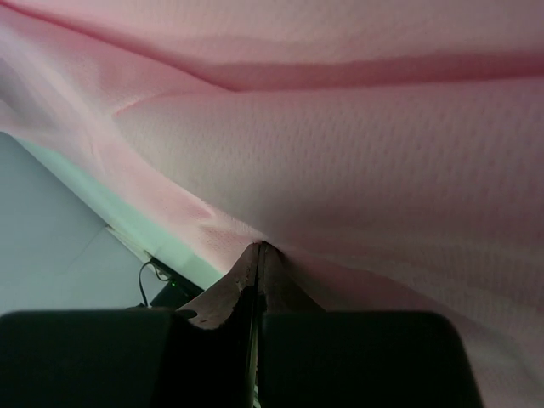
Now determine: the point at (263,25) or the point at (176,41), which is farther from the camera?
The point at (176,41).

Tell me if the point at (36,93) is beyond 5.8 inches from the camera. (yes/no)
Yes.

I'm trying to figure out if the point at (175,206) or the point at (440,144) is closer to the camera. Which?
The point at (440,144).

What's the distance between the point at (179,282) and the point at (176,41)? A rough figure will do.
20 inches.

What is the depth value of the point at (179,282)? A rough figure will do.
23 inches.

From the camera's point of view, is the point at (487,250) more than 1 inch away? (yes/no)
Yes.

How far apart, point to point, are the point at (440,144) and the point at (487,250)? A rough figure will do.
1 inch.

